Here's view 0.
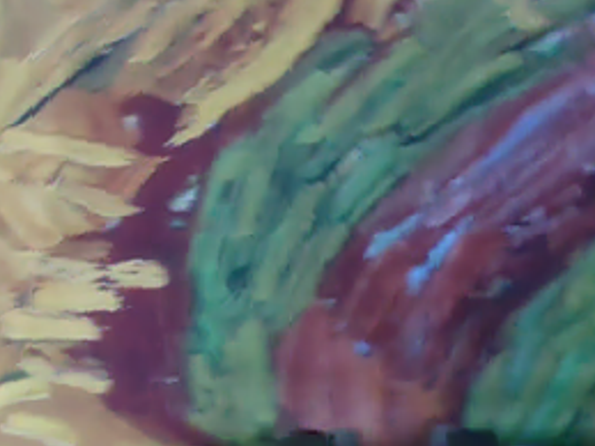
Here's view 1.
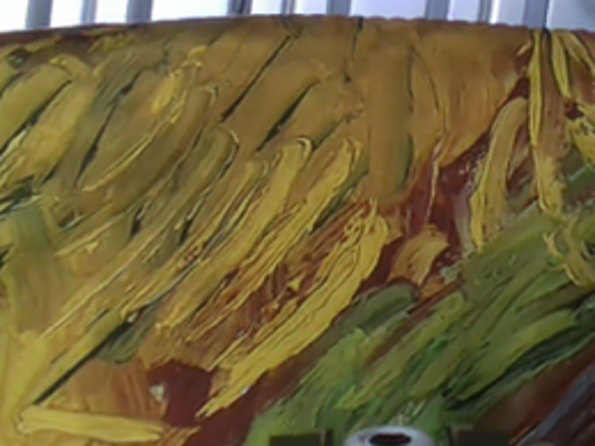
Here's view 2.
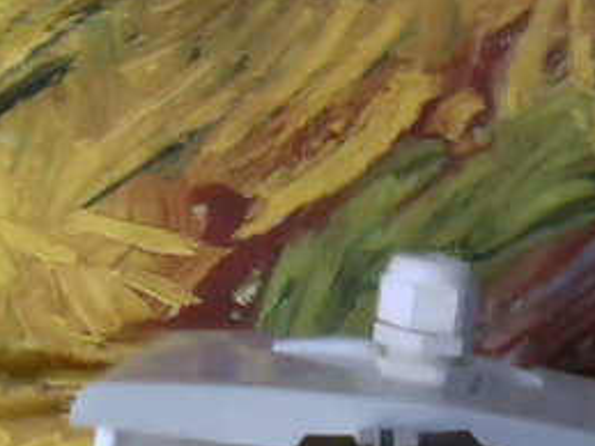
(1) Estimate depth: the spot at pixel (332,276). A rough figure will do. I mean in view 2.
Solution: 46 cm
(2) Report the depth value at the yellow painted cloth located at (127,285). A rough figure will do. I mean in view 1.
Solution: 44 cm
